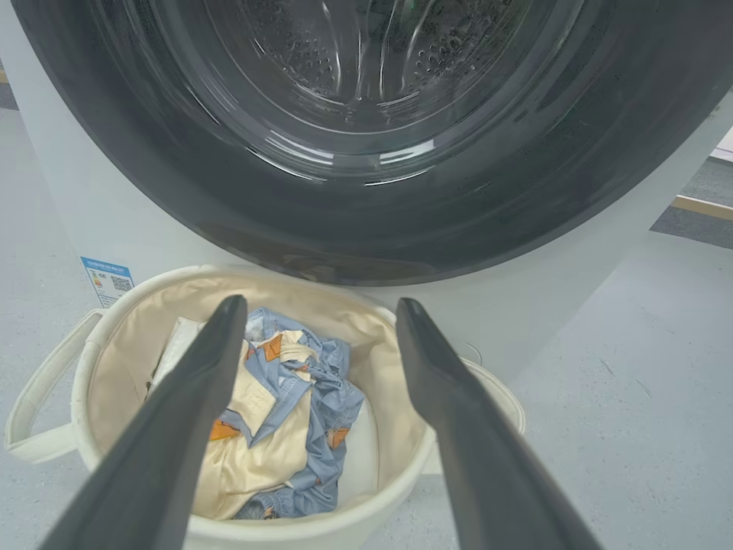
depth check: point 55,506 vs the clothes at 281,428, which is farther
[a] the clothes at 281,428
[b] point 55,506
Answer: b
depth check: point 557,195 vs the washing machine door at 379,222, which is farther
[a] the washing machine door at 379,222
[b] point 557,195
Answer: a
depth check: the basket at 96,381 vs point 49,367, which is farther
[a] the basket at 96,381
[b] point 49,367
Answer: b
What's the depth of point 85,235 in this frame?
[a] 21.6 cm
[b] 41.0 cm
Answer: b
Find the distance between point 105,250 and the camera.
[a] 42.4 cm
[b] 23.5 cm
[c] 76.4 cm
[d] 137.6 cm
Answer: a
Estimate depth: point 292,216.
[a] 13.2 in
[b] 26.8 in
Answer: a
